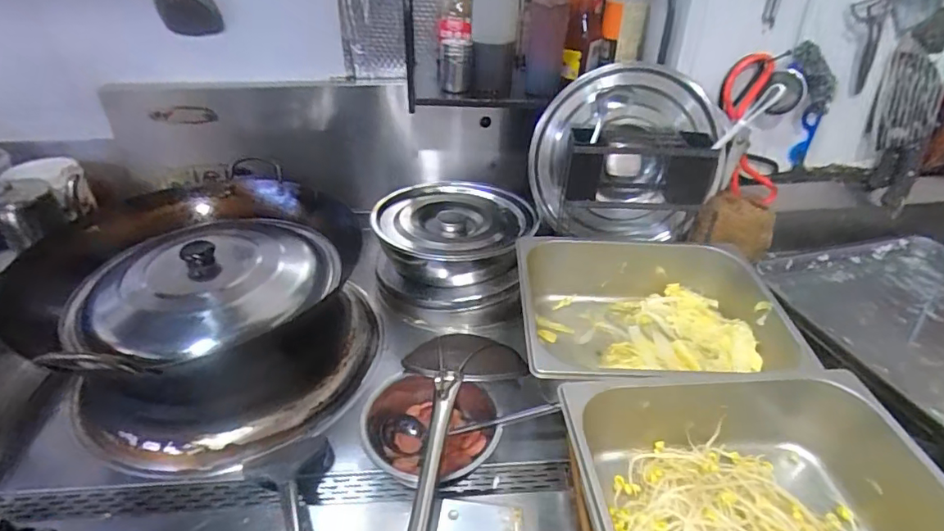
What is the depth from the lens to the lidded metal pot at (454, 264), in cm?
92.2
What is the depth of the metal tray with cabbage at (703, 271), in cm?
69.1
